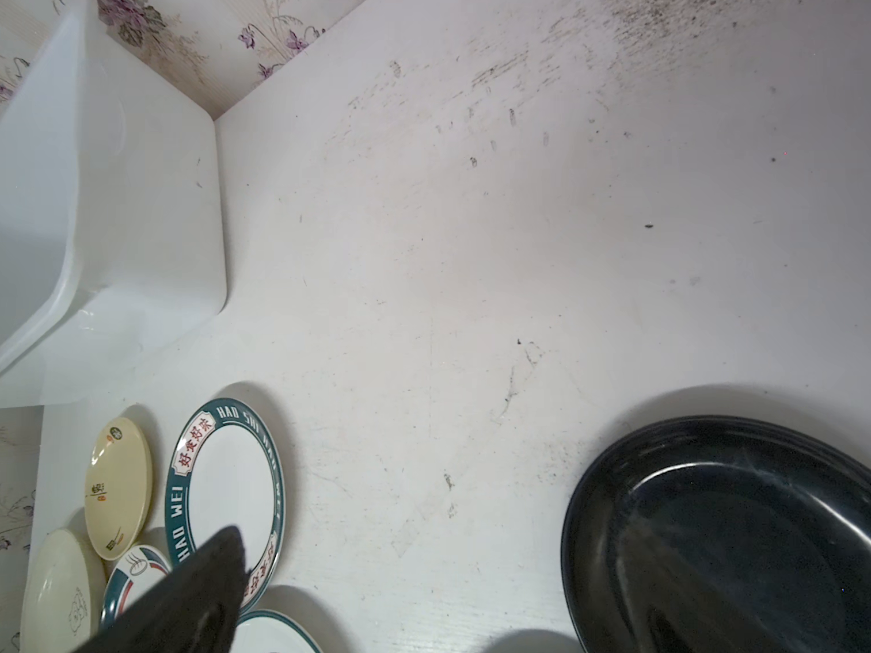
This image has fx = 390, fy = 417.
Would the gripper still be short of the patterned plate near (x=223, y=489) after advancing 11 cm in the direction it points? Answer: Yes.
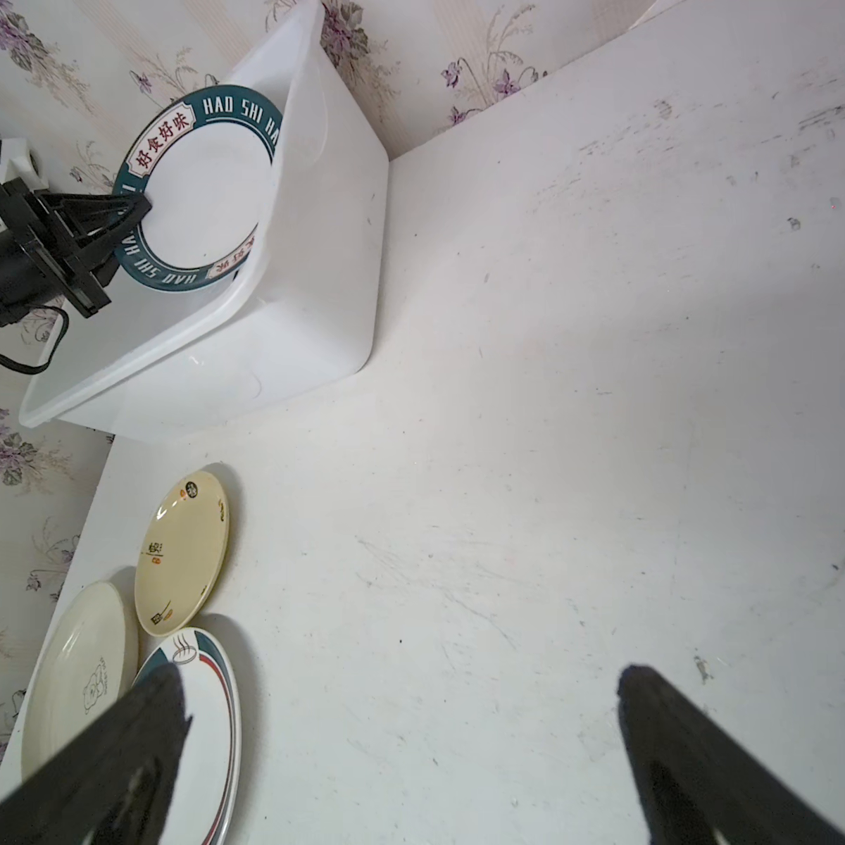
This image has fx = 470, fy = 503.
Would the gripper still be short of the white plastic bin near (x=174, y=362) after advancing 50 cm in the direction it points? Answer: No.
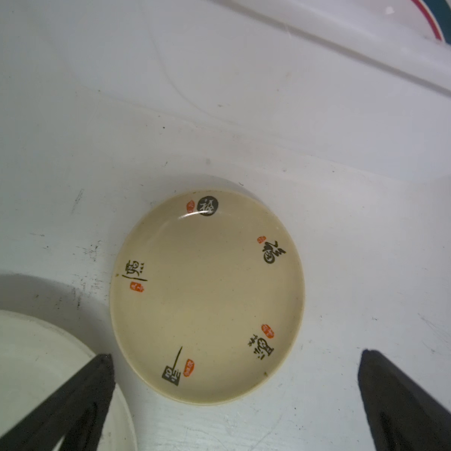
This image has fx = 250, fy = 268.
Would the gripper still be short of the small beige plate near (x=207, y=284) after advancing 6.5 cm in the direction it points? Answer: Yes.
